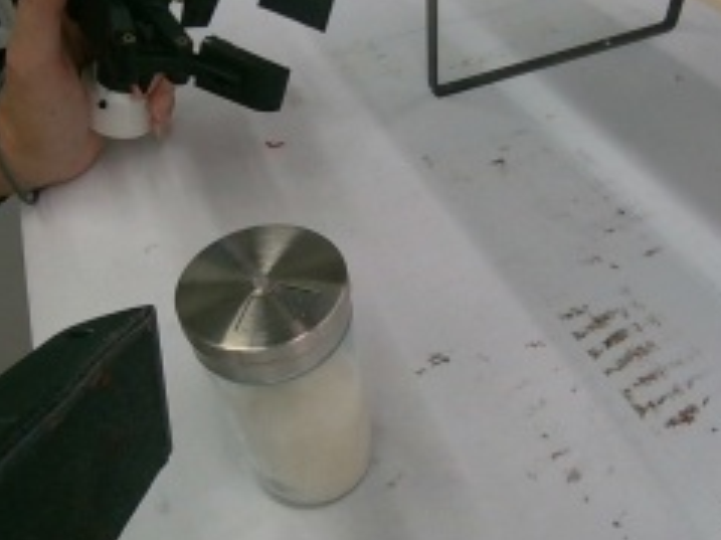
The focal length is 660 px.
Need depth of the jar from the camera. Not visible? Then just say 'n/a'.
17.8 cm

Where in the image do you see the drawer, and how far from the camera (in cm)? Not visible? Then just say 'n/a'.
n/a

